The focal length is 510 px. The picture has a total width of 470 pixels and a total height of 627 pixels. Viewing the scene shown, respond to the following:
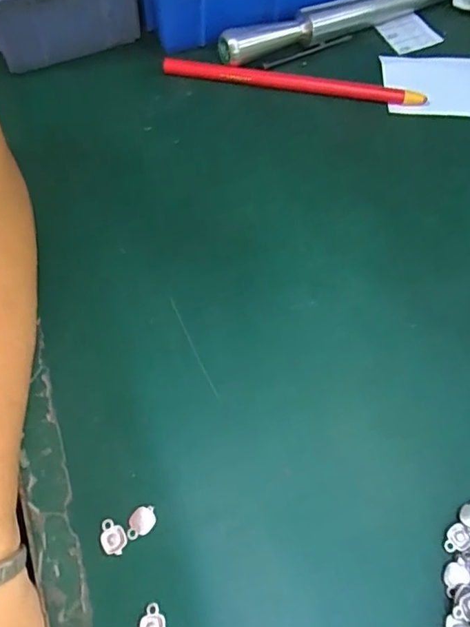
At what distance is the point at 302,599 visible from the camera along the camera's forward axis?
0.21 m

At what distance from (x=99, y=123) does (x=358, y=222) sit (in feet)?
0.57

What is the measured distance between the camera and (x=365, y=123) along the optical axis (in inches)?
12.76

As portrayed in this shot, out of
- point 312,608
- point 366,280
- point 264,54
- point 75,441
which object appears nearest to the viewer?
point 312,608

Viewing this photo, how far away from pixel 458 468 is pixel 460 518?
0.070 feet

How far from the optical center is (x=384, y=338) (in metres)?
0.26

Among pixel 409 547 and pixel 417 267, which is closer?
pixel 409 547

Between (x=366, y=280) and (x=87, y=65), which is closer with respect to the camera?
(x=366, y=280)

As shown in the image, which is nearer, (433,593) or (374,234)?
(433,593)

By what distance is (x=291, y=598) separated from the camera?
209 mm

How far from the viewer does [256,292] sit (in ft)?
0.88

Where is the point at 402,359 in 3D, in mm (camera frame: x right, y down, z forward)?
(84, 23, 255)

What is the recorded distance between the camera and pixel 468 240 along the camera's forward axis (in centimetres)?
29.0

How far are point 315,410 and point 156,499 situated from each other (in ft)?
0.27

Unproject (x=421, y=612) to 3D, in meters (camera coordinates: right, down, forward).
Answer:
(0.075, 0.120, 0.208)

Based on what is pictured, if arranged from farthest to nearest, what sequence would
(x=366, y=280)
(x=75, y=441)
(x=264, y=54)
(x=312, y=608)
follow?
(x=264, y=54), (x=366, y=280), (x=75, y=441), (x=312, y=608)

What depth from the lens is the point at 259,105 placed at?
1.063 feet

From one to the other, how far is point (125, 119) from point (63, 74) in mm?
64

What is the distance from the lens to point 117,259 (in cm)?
27.2

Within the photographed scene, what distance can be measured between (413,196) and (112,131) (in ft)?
0.62

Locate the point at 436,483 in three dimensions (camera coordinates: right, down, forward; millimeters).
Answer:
(90, 76, 230)

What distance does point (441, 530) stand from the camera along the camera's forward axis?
22.2 centimetres

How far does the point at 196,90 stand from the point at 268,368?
0.20 metres
